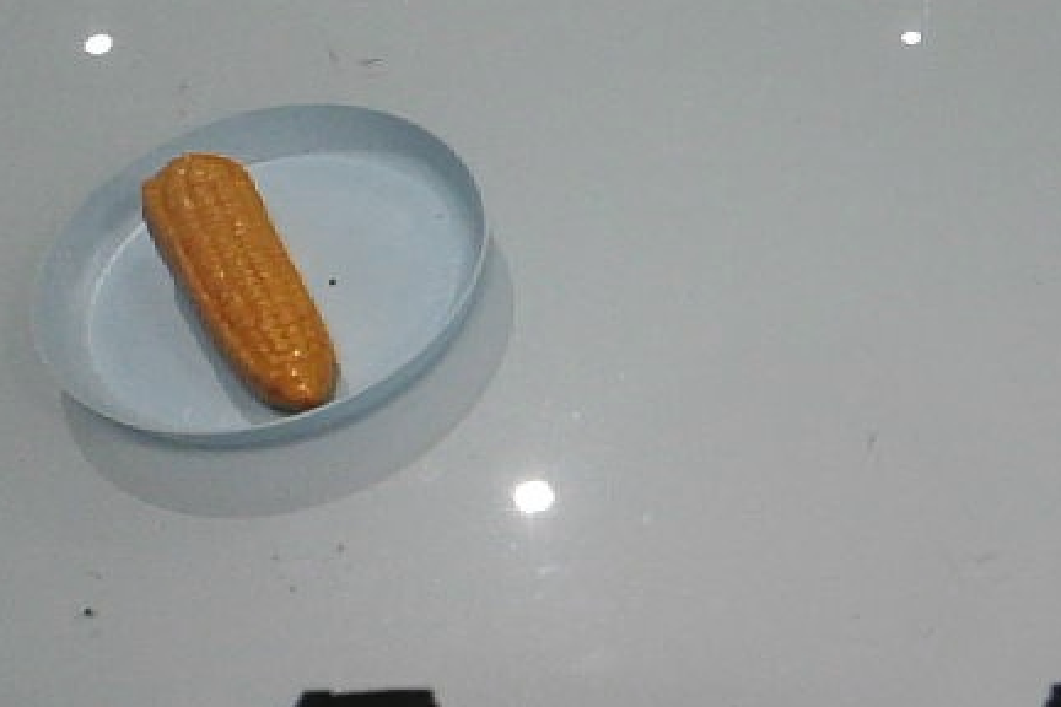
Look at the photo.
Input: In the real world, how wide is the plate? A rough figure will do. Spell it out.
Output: eighteen centimetres
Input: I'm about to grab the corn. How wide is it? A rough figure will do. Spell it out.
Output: four centimetres
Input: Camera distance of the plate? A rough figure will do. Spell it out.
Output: fifty-four centimetres
